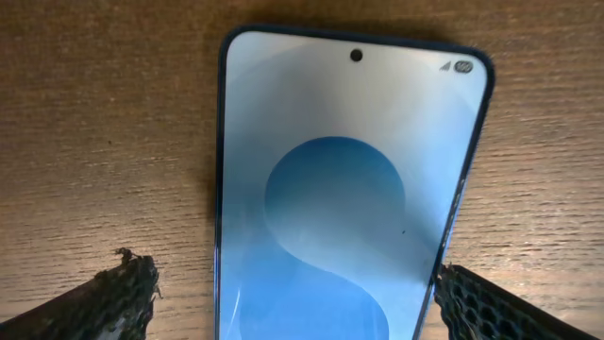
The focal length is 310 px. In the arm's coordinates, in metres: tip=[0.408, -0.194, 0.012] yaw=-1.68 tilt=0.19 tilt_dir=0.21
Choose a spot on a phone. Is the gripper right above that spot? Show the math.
Phone: at (353, 109)
Where the gripper would land: (301, 262)
Gap right in the image ~ 0.014 m
Gap up in the image ~ 0.052 m
Image right, in the arm's axes = (cos(yaw), sin(yaw)) = (cos(-1.68), sin(-1.68)) = (-0.109, -0.994)
Image up, in the arm's axes = (-sin(yaw), cos(yaw)) = (0.994, -0.109)
Move = gap right * image right + gap up * image up = 0.014 * (-0.109, -0.994) + 0.052 * (0.994, -0.109) = (0.050, -0.020) m
New position = tip + move = (0.408, -0.194) + (0.050, -0.020) = (0.458, -0.214) m
Length of the move = sqrt(0.050**2 + (-0.020)**2) = 0.054 m
Lined up (within 0.02 m)? 0.054 >= 0.02, so no
